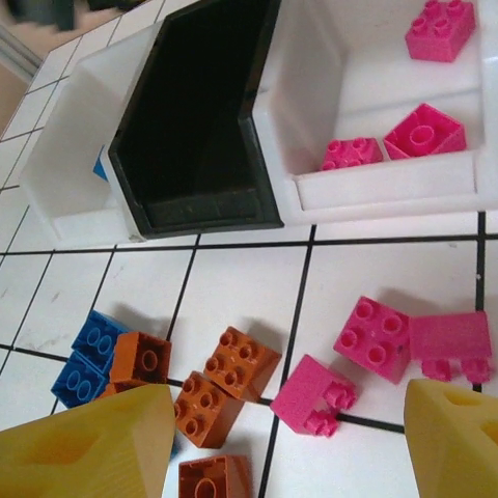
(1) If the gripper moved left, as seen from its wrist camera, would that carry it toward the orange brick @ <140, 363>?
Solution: Yes
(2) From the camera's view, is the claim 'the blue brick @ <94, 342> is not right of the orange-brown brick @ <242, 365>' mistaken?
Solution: No
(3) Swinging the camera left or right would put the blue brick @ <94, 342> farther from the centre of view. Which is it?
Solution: Right
